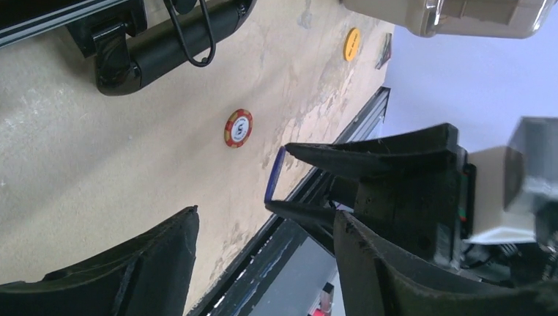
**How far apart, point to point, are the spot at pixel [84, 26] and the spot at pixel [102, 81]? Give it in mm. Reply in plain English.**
Around 39 mm, point to point.

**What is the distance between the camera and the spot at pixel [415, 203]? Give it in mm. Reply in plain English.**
About 209 mm.

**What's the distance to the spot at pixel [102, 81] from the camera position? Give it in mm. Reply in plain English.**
Estimated at 161 mm.

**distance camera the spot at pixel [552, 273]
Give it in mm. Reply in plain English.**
188 mm.

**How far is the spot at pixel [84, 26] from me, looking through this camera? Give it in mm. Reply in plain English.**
Approximately 126 mm.

